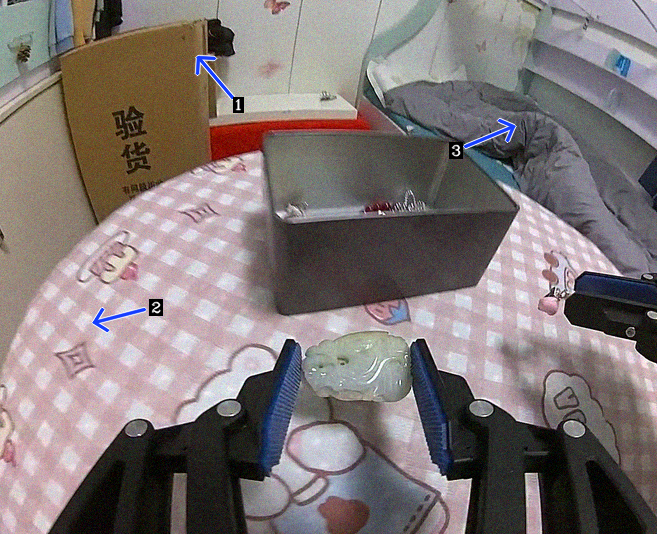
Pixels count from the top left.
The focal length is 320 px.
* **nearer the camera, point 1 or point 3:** Point 1.
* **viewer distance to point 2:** 15.8 cm.
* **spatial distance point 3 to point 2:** 128.3 cm.
